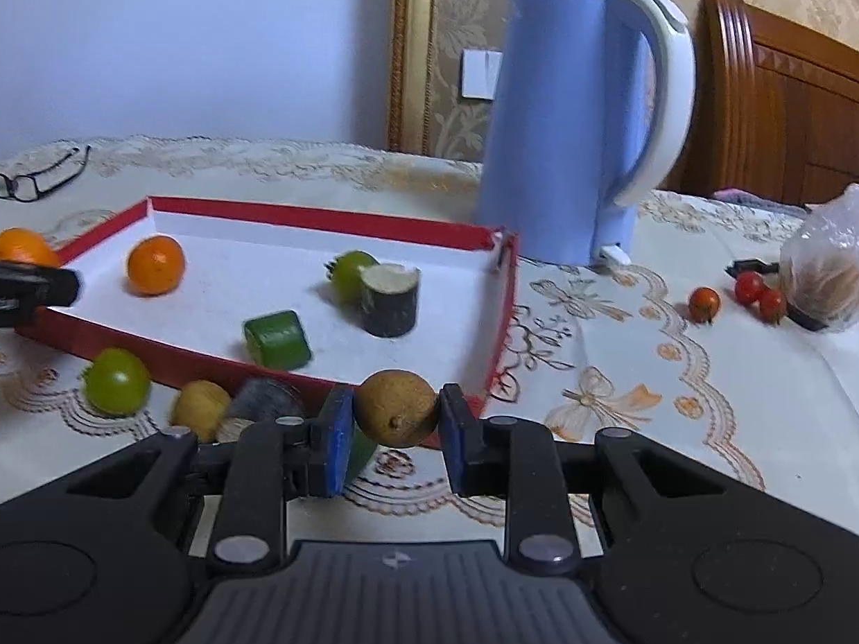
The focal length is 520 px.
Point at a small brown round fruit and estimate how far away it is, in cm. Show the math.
Position in the image: (395, 409)
Edge pixels: (396, 369), (396, 448)
Size in the image = 448 - 369 = 79 px
Actual size ~ 2.1 cm
Depth = focal length * actual size / size in the image = 520 * 2.1 / 79 = 13.8 cm
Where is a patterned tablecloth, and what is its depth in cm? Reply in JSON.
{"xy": [643, 366], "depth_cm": 28.8}
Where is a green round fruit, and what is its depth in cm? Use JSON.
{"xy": [116, 381], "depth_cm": 22.5}
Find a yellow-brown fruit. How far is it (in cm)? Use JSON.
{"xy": [201, 409], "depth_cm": 21.9}
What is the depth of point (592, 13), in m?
0.33
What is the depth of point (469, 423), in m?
0.11
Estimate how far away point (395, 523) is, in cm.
19.4
